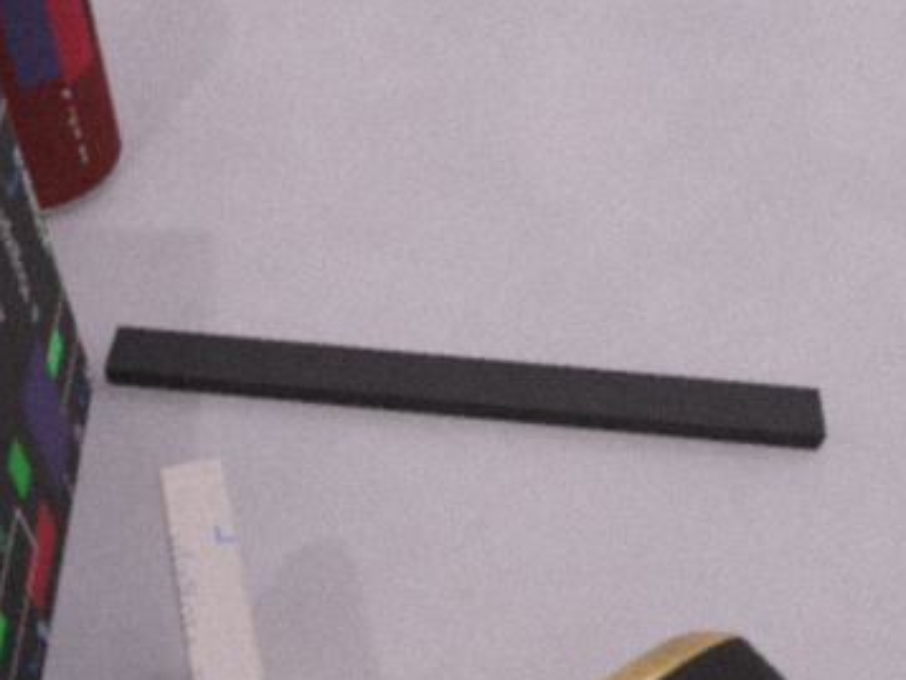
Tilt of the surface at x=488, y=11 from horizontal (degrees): 0 degrees
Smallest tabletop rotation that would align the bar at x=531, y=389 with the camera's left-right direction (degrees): 4 degrees
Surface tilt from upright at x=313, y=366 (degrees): 90 degrees
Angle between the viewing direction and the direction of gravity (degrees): 40 degrees
